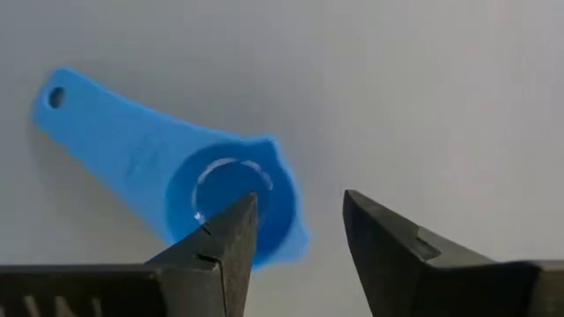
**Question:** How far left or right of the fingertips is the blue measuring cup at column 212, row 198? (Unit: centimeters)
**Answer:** 4.6cm to the left

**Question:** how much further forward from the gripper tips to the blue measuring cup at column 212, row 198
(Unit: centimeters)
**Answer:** roughly 3.6cm

